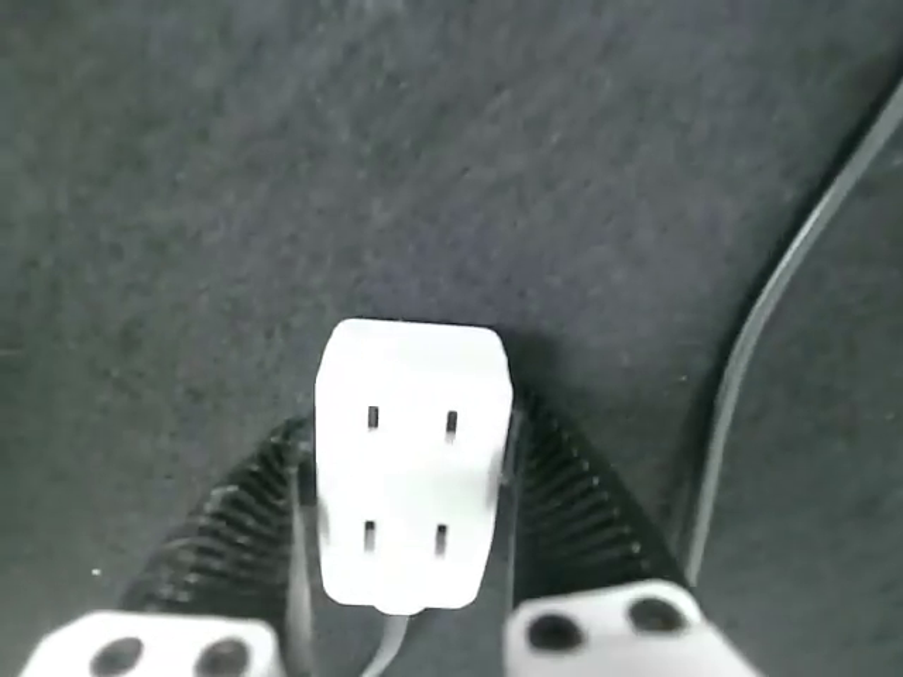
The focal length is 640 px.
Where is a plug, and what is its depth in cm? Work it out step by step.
Pixel: (412, 398)
Endpoints: (316, 462), (500, 475)
Apparent size = √((500 − 316)² + (475 − 462)²) = 184 px
True size ≈ 3.0 cm
Distance from the camera = focal length × true size ÷ apparent size = 640 × 3.0 ÷ 184 = 10.4 cm
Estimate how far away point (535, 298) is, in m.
0.107
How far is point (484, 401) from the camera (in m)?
0.098
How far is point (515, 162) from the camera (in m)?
0.097
